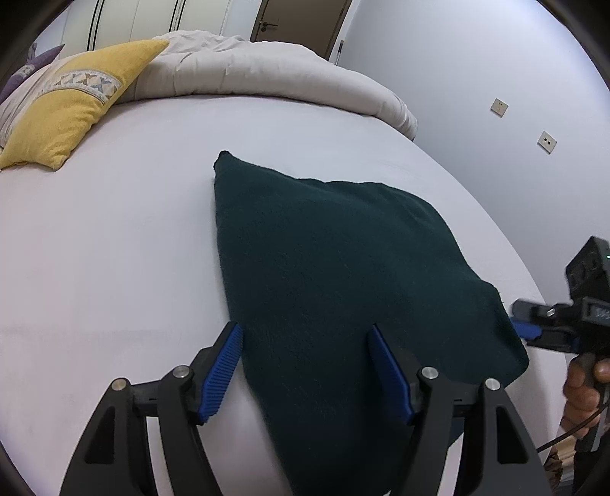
Find the distance between the point at 260,443 and the camera. Answer: 10.0 centimetres
The point at 427,144 is less than 200 centimetres from camera, true? Reply YES or NO. Answer: YES
So how far away from us is the point at 258,220 in this picture? Answer: 17.7 centimetres
From where this photo was taken, how far away is the point at 130,276? Answer: 14.9 centimetres
Which is at less depth: the point at 307,204 or the point at 238,310? Answer: the point at 238,310
What depth would a depth sensor at the camera report for the point at 323,344? Answer: 13.5 centimetres
